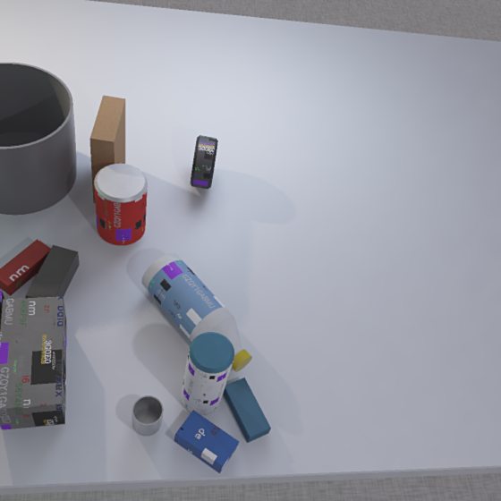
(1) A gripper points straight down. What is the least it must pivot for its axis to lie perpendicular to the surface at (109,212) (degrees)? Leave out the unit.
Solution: 90
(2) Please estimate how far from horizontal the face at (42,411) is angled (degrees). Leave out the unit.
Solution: 90
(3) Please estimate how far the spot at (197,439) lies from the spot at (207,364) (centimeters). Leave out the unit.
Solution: 11.7
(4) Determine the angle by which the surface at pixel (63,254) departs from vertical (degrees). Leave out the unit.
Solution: 90
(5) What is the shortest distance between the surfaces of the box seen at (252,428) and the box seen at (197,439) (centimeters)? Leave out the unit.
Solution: 1.6
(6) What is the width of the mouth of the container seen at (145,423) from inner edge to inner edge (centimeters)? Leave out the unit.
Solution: 3.5
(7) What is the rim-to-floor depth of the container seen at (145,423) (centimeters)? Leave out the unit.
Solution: 3.6
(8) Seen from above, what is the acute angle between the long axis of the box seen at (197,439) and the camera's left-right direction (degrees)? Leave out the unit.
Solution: 32
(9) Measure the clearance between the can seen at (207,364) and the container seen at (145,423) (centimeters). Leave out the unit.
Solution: 3.1
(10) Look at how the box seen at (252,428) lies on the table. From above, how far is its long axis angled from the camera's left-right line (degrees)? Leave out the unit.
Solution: 63
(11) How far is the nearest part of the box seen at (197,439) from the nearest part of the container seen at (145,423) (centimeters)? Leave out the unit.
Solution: 2.4
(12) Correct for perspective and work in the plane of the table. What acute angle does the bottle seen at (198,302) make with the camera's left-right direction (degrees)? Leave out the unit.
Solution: 49
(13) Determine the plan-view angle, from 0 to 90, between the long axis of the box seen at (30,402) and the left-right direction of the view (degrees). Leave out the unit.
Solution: 81
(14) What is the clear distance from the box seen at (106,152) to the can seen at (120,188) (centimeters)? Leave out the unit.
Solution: 0.8
